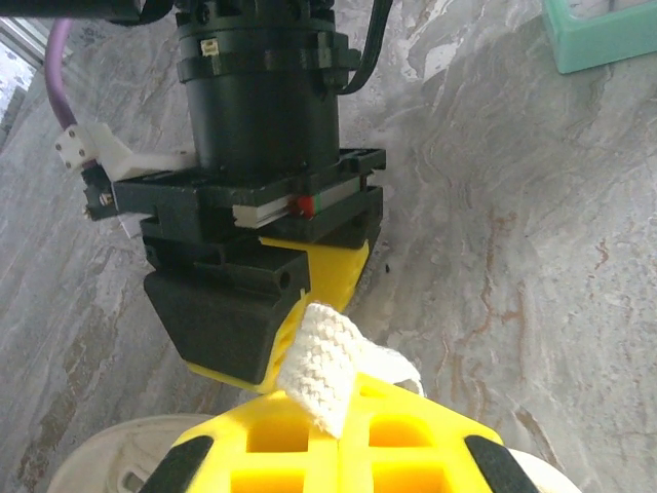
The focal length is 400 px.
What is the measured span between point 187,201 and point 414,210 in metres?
0.148

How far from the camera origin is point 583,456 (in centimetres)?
16.3

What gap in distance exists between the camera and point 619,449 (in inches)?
6.28

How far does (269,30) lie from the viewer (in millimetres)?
124

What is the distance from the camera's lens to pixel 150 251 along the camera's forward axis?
6.02 inches

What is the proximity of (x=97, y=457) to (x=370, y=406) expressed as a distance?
7.15 inches

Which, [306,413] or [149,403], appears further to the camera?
[149,403]

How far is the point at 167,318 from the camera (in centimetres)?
15.3

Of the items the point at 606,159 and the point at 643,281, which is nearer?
the point at 643,281

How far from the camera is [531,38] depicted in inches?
10.16

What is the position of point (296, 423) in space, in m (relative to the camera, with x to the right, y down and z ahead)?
(-0.007, 0.031, 0.071)

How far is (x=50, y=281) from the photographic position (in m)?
0.337

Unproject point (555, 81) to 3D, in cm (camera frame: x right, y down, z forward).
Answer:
(13.3, -9.9, 23.8)

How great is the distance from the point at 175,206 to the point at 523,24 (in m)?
0.262

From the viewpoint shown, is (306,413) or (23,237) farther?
(23,237)

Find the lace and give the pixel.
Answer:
[323, 365]

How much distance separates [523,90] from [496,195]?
7.5cm

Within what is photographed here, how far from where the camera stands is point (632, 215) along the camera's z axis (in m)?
0.193
